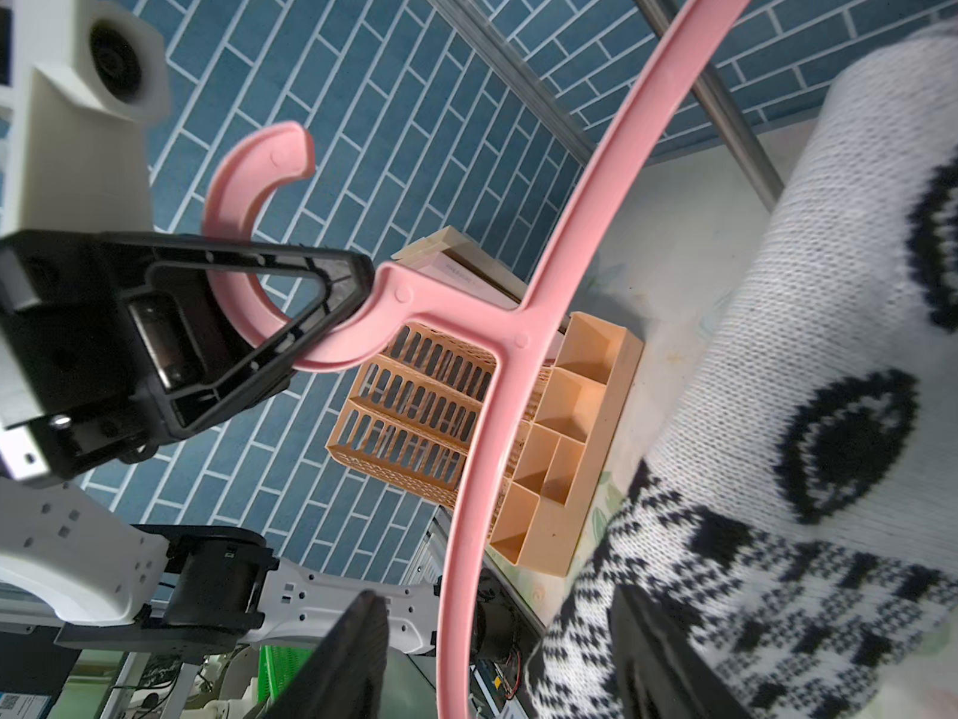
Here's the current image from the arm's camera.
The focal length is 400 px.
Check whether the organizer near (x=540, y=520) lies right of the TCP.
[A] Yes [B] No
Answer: [A]
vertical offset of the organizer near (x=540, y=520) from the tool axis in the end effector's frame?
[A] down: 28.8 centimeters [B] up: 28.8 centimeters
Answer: [A]
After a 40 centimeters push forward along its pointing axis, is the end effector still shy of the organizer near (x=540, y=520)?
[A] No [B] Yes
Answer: [A]
